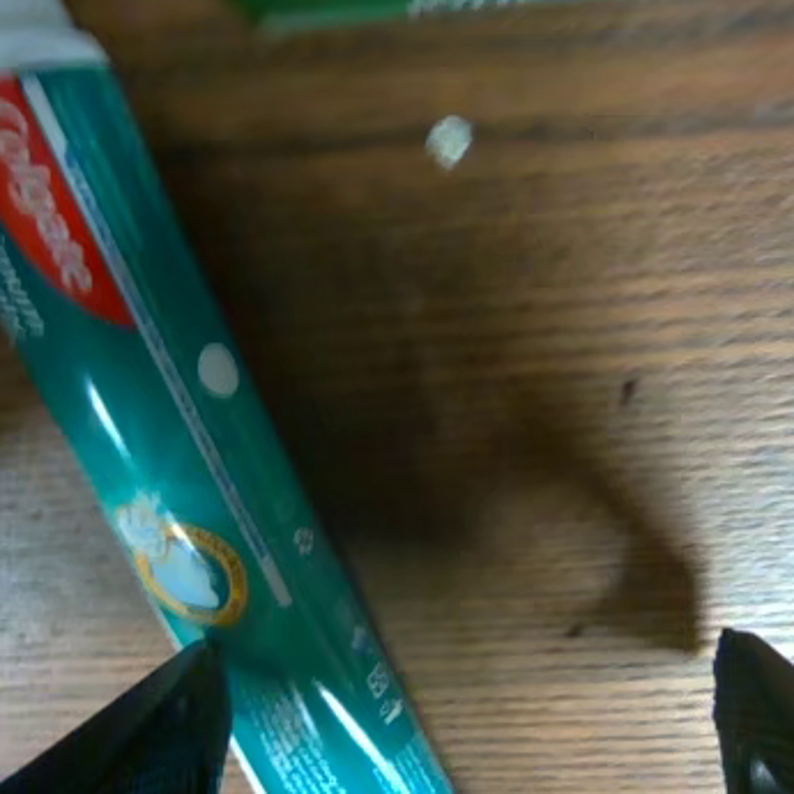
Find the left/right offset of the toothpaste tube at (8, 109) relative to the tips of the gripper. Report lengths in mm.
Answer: 44 to the left
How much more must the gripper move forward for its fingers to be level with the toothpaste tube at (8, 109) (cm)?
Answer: 0.7
